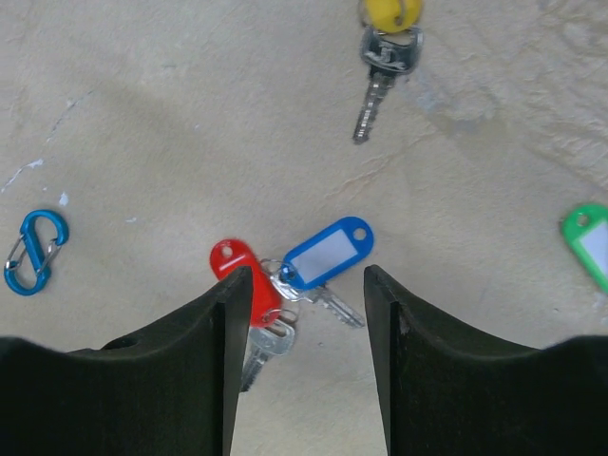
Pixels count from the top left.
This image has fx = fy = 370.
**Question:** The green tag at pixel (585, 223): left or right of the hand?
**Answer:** right

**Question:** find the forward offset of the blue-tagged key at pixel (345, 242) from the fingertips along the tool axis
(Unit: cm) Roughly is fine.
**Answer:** 3 cm

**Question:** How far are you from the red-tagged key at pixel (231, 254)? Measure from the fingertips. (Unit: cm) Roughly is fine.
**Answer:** 5 cm

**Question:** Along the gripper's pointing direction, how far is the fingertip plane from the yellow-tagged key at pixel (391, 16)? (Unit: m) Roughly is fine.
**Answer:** 0.08 m

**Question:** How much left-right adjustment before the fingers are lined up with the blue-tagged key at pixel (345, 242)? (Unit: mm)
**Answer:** right: 18 mm

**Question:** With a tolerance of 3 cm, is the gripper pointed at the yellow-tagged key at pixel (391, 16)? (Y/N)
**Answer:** N

